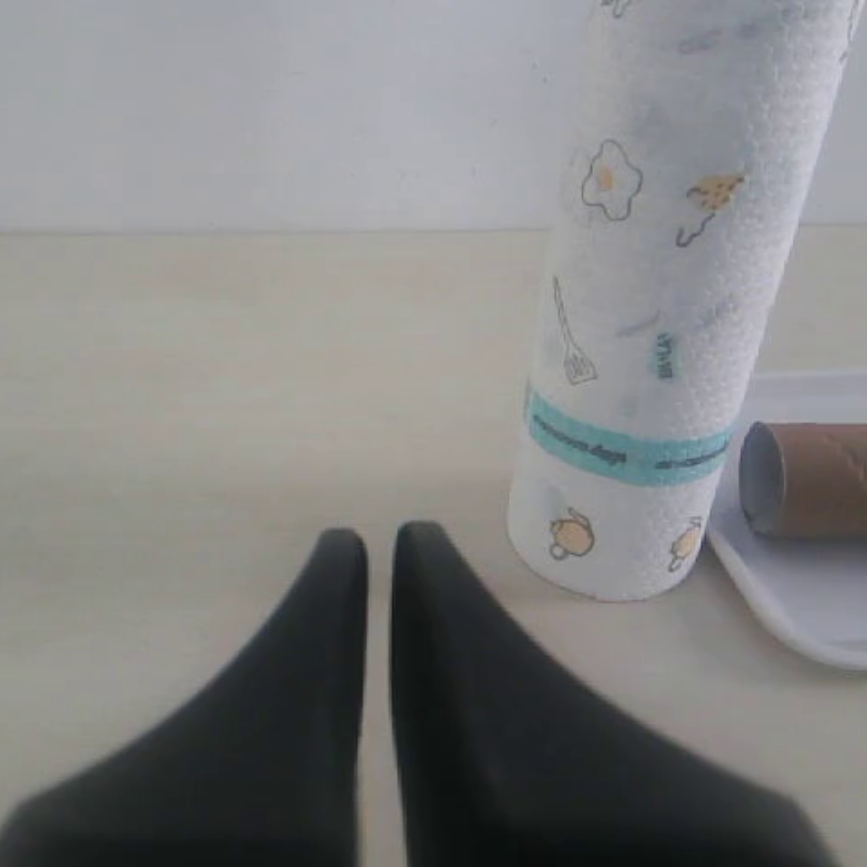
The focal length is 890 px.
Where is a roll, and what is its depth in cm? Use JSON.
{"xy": [654, 326], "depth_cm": 30.0}
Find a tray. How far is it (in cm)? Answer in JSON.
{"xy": [844, 624], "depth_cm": 35.2}
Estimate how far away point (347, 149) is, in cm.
64.5
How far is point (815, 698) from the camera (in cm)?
32.5
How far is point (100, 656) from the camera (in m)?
0.334
